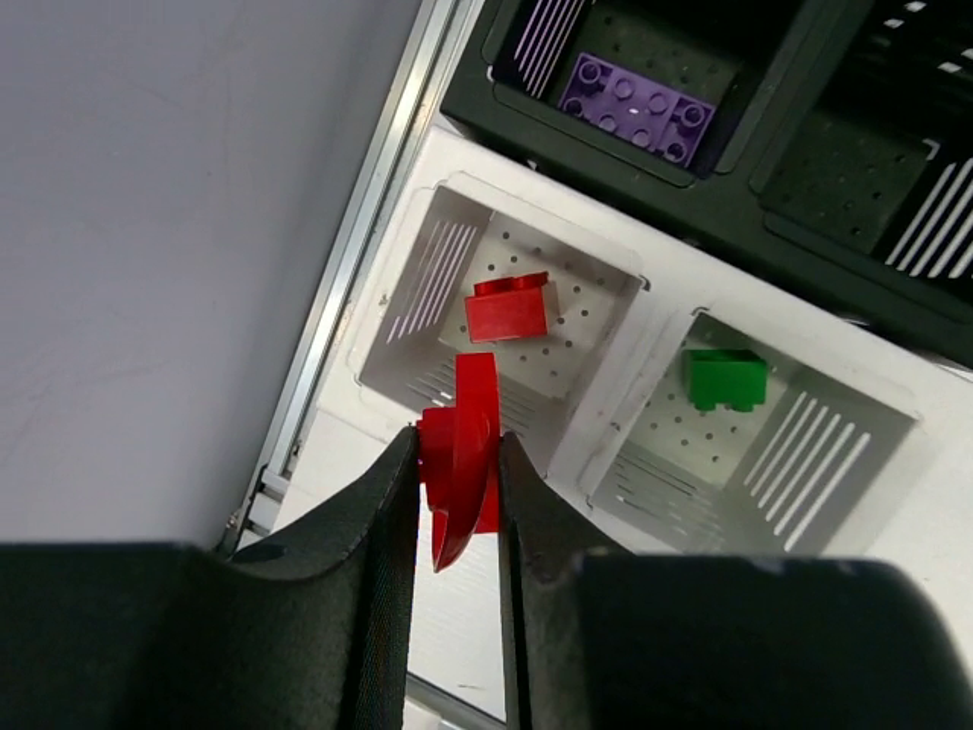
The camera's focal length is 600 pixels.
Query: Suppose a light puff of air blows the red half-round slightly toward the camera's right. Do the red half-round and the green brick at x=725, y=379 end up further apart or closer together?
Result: Closer together.
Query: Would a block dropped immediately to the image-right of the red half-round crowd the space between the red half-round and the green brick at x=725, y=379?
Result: Yes.
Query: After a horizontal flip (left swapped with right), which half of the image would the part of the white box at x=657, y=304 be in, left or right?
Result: Left.
